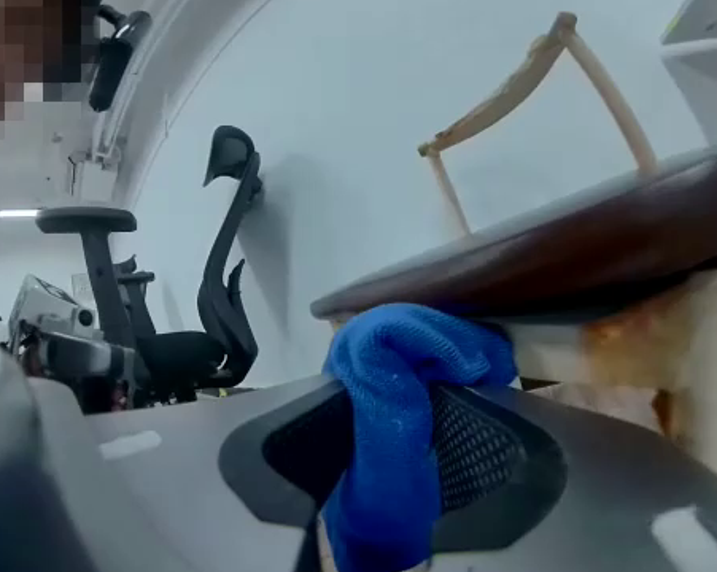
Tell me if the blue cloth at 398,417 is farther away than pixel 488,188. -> No.
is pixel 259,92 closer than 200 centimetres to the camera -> Yes.
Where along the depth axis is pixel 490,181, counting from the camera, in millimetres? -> 504 millimetres.
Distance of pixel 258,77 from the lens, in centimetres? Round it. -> 91 centimetres.
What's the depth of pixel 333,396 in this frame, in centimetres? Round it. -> 8 centimetres.
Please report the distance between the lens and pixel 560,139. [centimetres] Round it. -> 39 centimetres.
